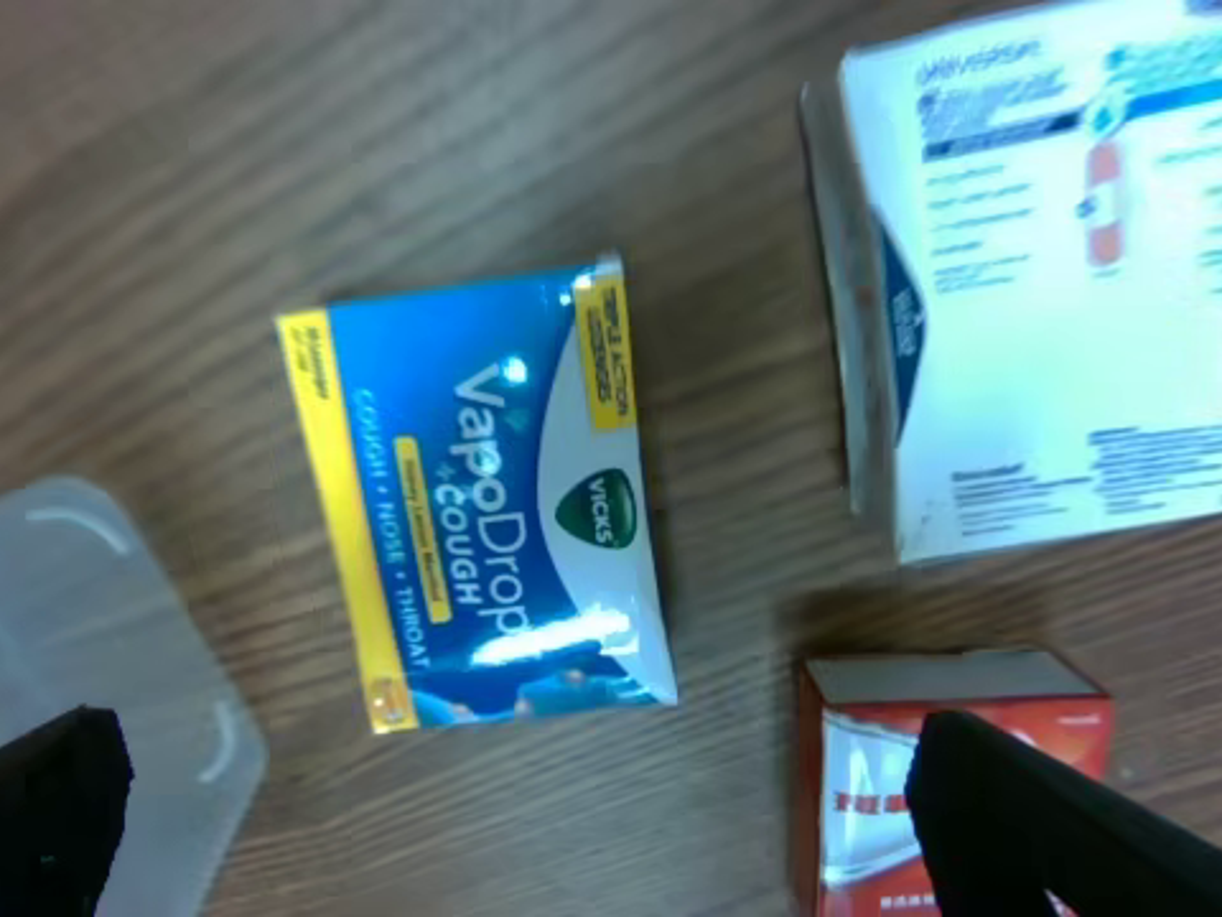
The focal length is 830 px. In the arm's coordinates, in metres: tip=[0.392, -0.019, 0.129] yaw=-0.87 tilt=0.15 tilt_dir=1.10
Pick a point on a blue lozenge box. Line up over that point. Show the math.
Blue lozenge box: pixel (467, 403)
Spot straight below the gripper: (535, 481)
Gap right in the picture ~ -0.016 m
Gap up in the picture ~ 0.019 m
Picture right, in the arm's axes = (cos(yaw), sin(yaw)) = (cos(-0.87), sin(-0.87)) = (0.645, -0.764)
Picture up, in the arm's axes = (-sin(yaw), cos(yaw)) = (0.764, 0.645)
Move = gap right * picture right + gap up * picture up = -0.016 * (0.645, -0.764) + 0.019 * (0.764, 0.645) = (0.004, 0.024) m
New position = tip + move = (0.392, -0.019) + (0.004, 0.024) = (0.396, 0.005) m
Distance to move = sqrt(0.004**2 + 0.024**2) = 0.024 m
Lined up already (within 0.02 m)? 0.024 >= 0.02, so no
